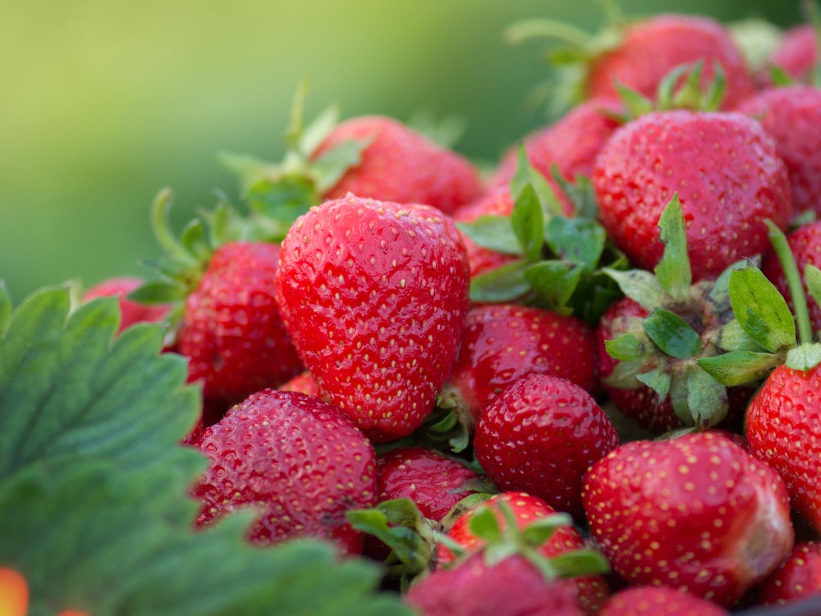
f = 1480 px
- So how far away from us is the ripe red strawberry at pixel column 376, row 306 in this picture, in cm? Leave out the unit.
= 21.9
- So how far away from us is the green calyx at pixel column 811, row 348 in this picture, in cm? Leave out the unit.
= 20.9
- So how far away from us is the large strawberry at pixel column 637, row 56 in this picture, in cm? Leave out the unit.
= 30.7
